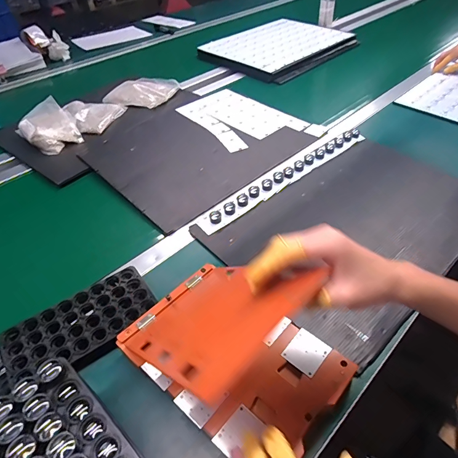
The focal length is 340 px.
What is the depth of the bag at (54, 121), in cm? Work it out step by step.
Edges: (43, 100), (82, 142)
True size ≈ 14.2 cm
Size in the image = sqrt((82 - 43)^2 + (142 - 100)^2) = 57 px
Depth = focal length * true size / size in the image = 340 * 14.2 / 57 = 84.7 cm
